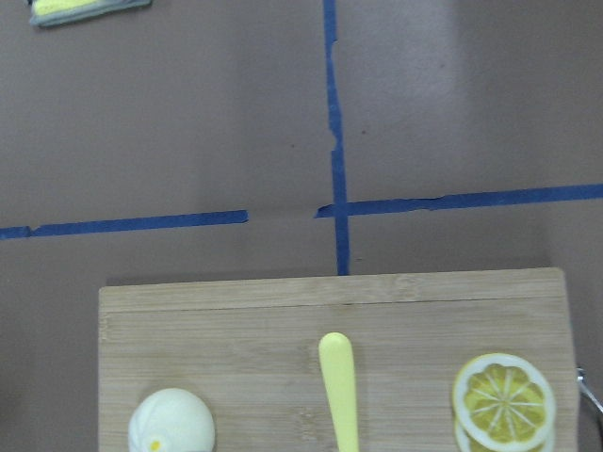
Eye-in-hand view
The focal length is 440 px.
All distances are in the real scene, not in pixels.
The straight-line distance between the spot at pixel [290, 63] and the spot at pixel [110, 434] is 12 inches.
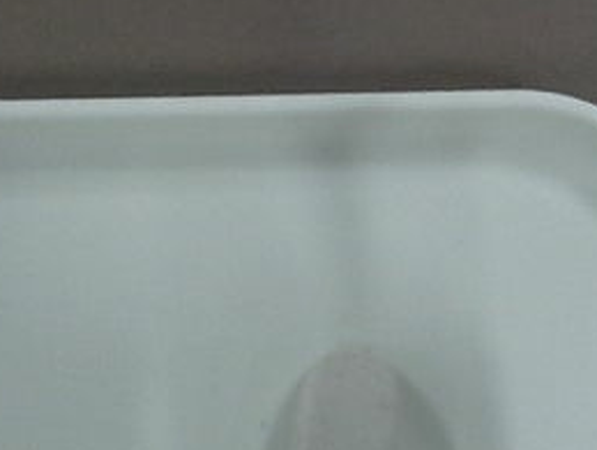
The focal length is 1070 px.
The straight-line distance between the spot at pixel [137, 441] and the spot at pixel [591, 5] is 4 inches.
